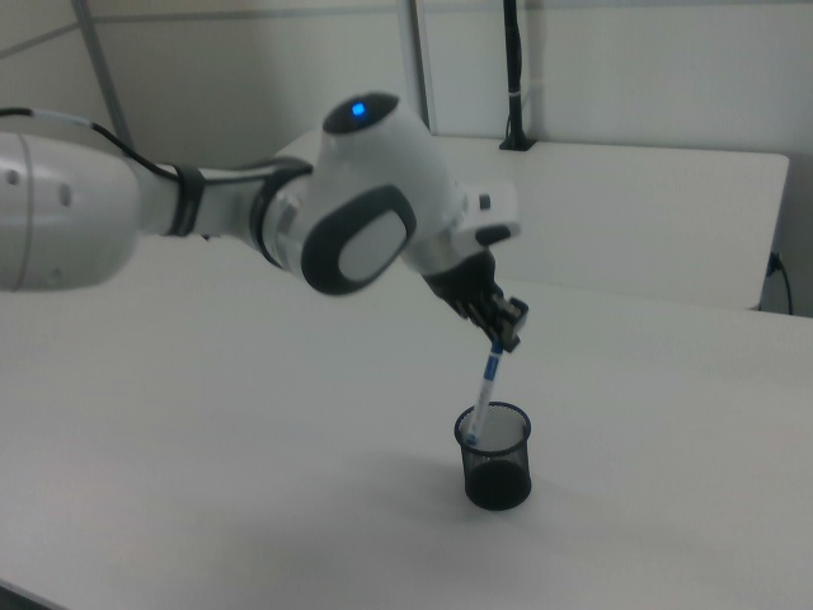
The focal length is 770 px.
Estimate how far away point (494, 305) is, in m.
0.800
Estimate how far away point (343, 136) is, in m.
0.643
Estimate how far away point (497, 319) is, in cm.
84.4
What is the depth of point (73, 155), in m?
0.519
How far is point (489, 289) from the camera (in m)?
0.793
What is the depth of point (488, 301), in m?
0.798
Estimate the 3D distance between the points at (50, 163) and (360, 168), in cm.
24.3
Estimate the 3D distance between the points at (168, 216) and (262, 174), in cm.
10.0
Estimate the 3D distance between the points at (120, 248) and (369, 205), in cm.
20.7
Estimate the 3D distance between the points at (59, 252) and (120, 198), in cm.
5.5
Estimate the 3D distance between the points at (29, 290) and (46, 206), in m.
0.067
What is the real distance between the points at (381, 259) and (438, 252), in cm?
8.0
